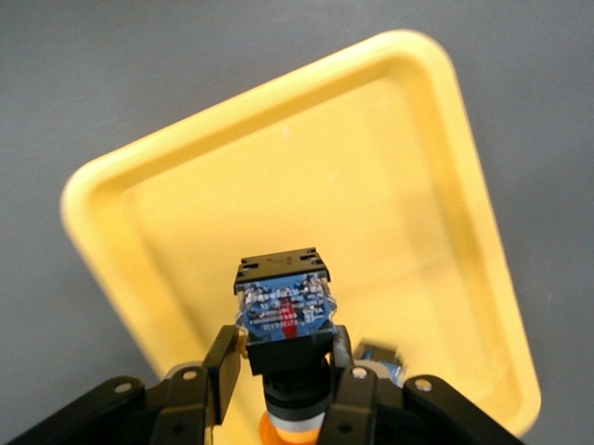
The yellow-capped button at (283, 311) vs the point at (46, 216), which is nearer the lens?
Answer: The yellow-capped button at (283, 311)
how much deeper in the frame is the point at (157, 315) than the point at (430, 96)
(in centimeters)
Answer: 3.6 centimeters
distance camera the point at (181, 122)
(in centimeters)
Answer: 22.3 centimeters
